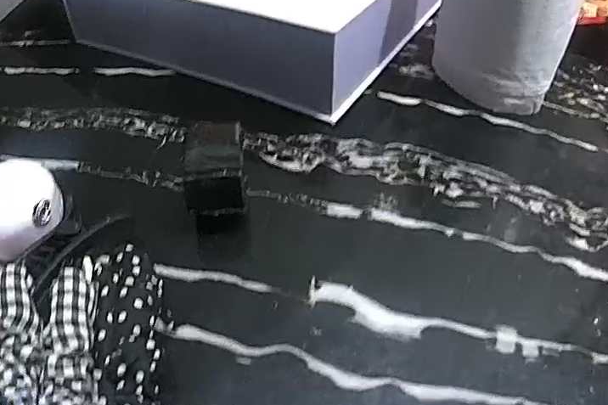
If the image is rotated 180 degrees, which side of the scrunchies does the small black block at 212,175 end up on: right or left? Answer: Left.
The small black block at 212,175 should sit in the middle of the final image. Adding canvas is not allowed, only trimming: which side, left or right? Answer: Right.
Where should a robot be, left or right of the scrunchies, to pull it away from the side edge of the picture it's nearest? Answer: Right.
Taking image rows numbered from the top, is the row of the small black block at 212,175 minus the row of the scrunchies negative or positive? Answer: Negative.
